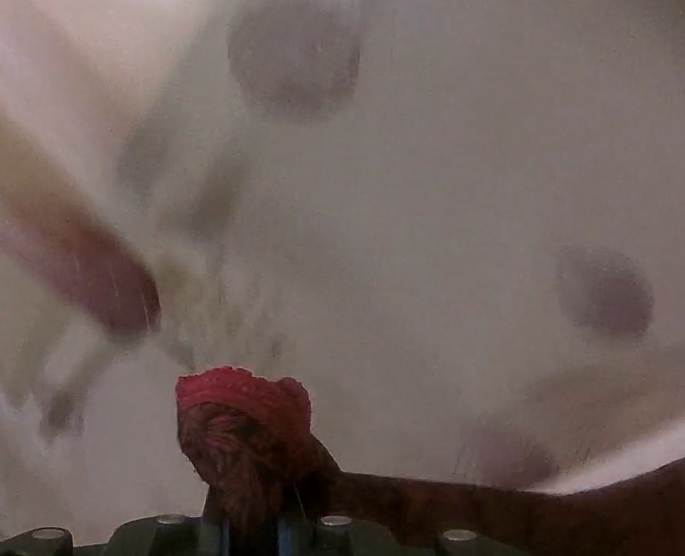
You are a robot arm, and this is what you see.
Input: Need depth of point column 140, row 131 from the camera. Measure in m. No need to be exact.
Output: ~0.34 meters
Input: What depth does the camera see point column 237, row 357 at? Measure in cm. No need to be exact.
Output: ~38 centimeters
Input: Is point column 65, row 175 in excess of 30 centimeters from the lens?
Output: yep
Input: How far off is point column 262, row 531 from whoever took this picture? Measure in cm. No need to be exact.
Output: ~10 centimeters
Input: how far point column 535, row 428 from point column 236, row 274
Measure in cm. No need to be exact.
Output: ~23 centimeters
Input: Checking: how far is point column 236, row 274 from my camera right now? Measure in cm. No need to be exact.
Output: ~38 centimeters
